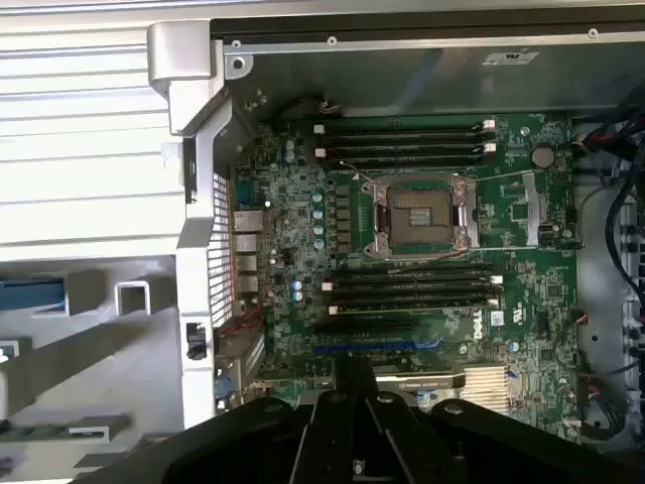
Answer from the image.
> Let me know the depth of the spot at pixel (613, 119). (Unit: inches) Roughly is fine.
14 inches.
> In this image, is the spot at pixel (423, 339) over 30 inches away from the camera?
No.
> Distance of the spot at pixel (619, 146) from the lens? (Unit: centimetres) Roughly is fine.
36 centimetres.
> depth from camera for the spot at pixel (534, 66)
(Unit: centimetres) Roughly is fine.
26 centimetres.
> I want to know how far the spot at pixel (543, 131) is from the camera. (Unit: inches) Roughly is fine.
14 inches.
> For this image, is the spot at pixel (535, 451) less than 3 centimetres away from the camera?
No.
